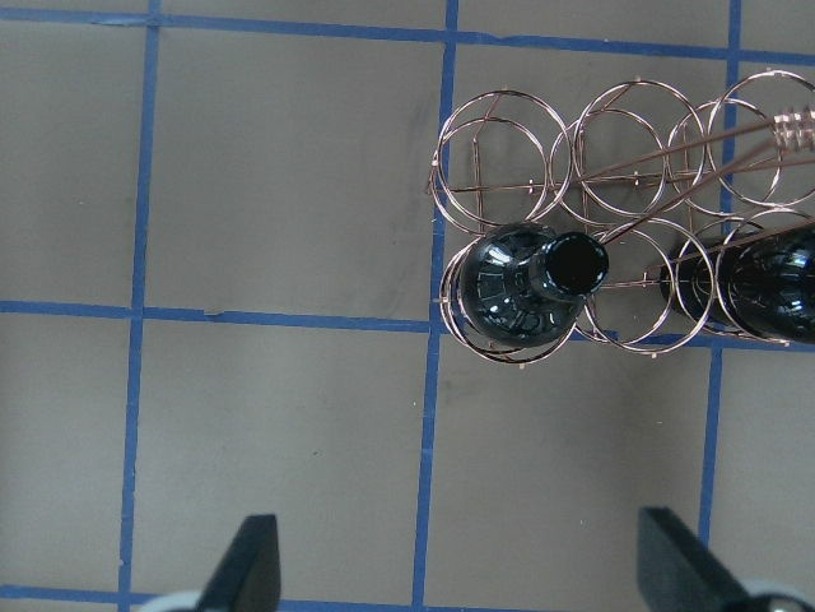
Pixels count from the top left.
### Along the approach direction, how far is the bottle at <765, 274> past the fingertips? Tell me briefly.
185 mm.

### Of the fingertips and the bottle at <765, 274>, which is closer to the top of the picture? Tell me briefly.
The bottle at <765, 274> is closer to the top edge than the fingertips.

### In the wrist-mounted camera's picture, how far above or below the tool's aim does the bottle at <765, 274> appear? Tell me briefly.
Move 60 mm up.

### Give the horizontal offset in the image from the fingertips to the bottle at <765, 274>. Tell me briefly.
193 mm to the right to line up with the bottle at <765, 274>.

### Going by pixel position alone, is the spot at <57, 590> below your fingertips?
Yes.

